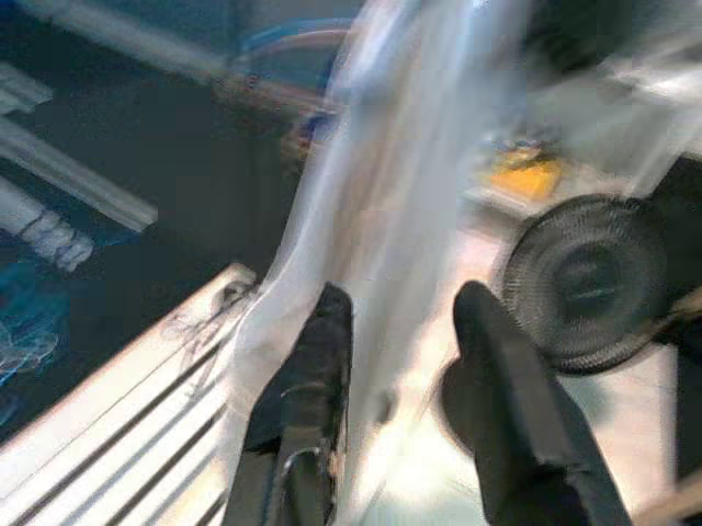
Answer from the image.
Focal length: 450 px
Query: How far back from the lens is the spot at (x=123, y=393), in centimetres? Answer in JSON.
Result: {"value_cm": 93.6}
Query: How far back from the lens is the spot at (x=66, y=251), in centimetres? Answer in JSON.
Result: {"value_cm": 116.0}
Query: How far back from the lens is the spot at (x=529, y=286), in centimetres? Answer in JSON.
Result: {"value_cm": 85.3}
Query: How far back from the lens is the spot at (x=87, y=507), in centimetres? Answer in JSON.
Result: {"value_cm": 78.5}
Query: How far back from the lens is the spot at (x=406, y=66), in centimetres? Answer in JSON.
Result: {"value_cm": 15.0}
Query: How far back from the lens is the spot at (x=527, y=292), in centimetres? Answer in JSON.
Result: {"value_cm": 85.4}
